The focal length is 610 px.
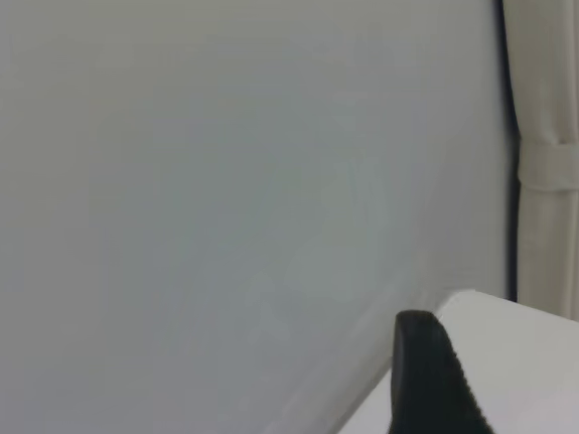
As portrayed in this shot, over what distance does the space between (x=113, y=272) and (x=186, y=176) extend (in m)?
0.10

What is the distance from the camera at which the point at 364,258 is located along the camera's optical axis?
0.82 metres

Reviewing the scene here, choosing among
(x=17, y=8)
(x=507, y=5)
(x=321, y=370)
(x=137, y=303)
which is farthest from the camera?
(x=507, y=5)

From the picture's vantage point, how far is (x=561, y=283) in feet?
4.62

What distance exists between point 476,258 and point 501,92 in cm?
31.5

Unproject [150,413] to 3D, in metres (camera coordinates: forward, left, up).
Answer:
(0.554, 0.124, -0.176)

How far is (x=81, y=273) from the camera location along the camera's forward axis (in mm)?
466

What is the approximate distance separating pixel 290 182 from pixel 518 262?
0.95 meters

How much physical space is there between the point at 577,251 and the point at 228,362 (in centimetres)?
100.8

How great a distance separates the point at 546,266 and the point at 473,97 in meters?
0.56

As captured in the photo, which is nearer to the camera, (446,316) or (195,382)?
(195,382)

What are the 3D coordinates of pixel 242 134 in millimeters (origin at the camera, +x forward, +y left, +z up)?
(579, 44, 78)

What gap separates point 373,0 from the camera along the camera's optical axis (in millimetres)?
721

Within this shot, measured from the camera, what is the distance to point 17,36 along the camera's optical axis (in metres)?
0.39

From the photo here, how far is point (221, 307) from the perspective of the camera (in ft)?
1.98

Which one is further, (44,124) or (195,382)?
(195,382)

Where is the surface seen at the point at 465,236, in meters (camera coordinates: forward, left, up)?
(1.121, -0.319, -0.035)

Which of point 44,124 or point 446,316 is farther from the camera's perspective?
point 446,316

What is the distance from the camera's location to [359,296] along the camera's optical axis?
0.84 meters

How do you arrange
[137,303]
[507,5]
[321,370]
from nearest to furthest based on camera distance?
[137,303]
[321,370]
[507,5]

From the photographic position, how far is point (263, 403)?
0.70 meters

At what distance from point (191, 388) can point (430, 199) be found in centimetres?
52.1

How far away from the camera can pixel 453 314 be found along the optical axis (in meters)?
0.97
